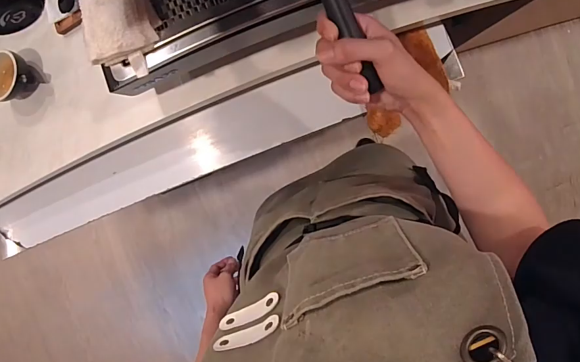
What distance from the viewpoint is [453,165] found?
0.404 meters

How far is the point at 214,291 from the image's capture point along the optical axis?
0.681 metres

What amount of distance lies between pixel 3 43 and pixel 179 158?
412 mm

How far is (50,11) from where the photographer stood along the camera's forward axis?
0.545 metres

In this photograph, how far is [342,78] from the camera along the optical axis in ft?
1.254

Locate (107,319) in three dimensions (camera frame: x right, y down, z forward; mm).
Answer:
(-795, 609, 1579)

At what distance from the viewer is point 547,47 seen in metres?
1.335

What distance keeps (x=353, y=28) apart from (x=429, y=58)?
28.1 cm

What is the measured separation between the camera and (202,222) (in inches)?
59.23

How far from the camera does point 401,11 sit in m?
0.532

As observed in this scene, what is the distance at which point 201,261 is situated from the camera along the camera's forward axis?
4.977ft

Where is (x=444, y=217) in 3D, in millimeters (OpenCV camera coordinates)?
(193, 44, 480)

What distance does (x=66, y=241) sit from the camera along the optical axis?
1560 millimetres

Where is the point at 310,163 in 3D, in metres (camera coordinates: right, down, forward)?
(0.074, -0.062, 1.451)
